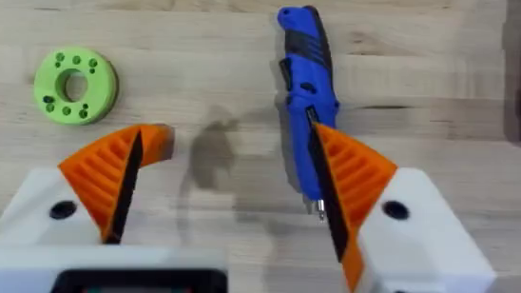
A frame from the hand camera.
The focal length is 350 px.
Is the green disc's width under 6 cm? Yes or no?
No

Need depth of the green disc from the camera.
39.1 cm

